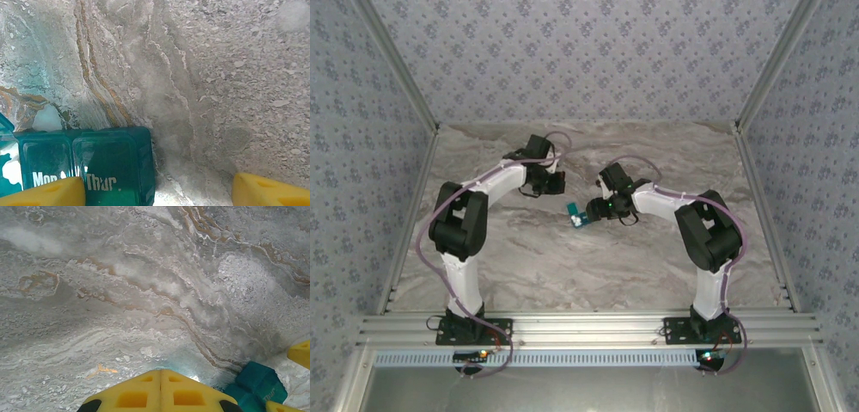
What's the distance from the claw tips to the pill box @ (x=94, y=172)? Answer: roughly 2.6 cm
